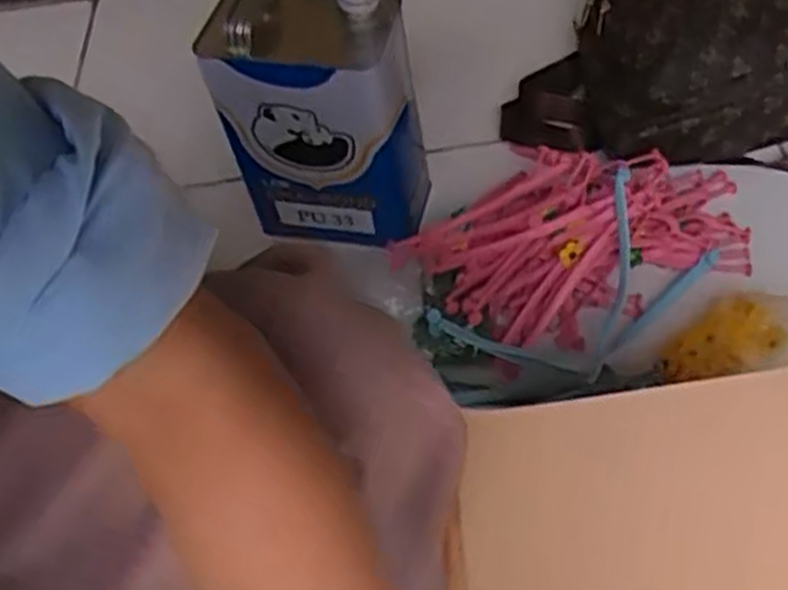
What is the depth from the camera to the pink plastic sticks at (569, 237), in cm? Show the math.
Edge pixels: (437, 306), (727, 175)
True size across the line of sight ≈ 30.1 cm
Size in the image = sqrt((727 - 437)^2 + (306 - 175)^2) = 318 px
Focal length ≈ 920 px
Depth = focal length * true size / size in the image = 920 * 30.1 / 318 = 87.1 cm
